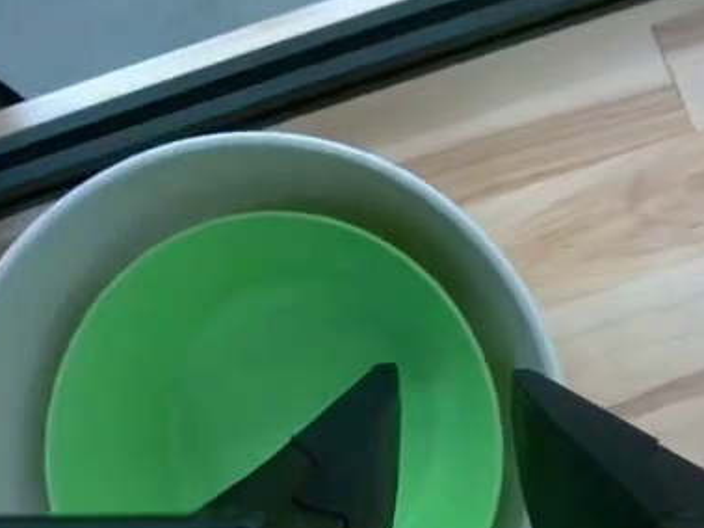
[INFO] planar end effector move to the round grey-white plastic bowl at (199,179): 62 millimetres left / 29 millimetres up
[INFO] fingertip plane to the round grey-white plastic bowl at (199,179): 58 millimetres
[INFO] end effector approach offset of the bright green plastic bowl at (236,328): 88 millimetres
[INFO] the bright green plastic bowl at (236,328) offset from gripper (L/R): 65 millimetres left
